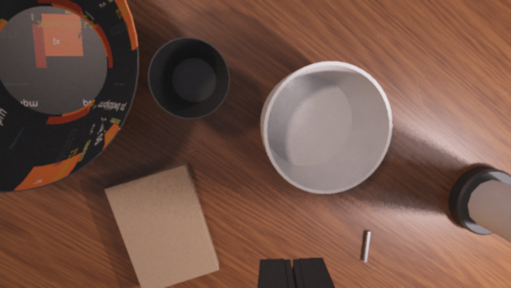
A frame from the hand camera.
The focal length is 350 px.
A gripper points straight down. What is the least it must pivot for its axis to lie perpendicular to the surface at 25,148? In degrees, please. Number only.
62
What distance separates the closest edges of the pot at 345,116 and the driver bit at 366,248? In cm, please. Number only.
11
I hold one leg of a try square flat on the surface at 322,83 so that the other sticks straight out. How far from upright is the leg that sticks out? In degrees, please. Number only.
1
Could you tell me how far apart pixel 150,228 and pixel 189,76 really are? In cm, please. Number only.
18
